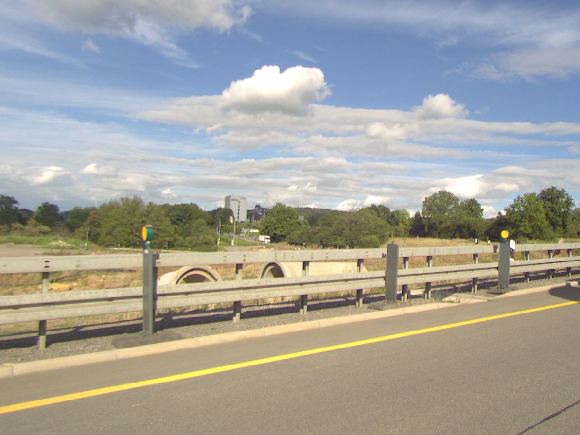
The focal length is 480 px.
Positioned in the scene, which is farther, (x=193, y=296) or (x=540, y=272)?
(x=540, y=272)

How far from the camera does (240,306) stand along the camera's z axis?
366 inches

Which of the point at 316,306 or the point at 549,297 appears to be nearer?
the point at 316,306

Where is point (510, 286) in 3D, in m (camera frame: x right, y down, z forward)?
(5.37, 1.62, 11.15)

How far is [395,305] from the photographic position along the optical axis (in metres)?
8.79

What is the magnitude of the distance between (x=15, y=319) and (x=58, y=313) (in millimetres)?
414

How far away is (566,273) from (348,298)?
29.3ft

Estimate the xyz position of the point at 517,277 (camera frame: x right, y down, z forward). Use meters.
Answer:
(6.93, 1.77, 13.93)

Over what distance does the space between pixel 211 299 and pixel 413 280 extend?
14.5 ft

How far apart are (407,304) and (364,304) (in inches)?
36.1

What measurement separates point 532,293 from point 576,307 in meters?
2.02

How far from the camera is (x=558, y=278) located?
1346 cm

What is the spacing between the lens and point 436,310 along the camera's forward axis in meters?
8.87

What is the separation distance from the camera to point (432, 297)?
1056cm

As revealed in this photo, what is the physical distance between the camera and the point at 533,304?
31.0 ft

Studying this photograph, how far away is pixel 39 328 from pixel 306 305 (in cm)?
640

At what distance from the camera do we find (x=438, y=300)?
9.89 metres

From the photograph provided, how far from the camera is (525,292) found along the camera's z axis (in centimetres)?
1114

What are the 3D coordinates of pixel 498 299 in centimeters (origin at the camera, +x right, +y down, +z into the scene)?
(456, 173, 1007)

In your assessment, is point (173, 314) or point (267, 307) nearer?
point (173, 314)

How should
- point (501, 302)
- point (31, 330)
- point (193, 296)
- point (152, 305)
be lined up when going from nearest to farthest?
point (152, 305) → point (193, 296) → point (501, 302) → point (31, 330)

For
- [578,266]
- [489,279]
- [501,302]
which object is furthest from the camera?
[578,266]

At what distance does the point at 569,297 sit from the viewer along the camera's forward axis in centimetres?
1029
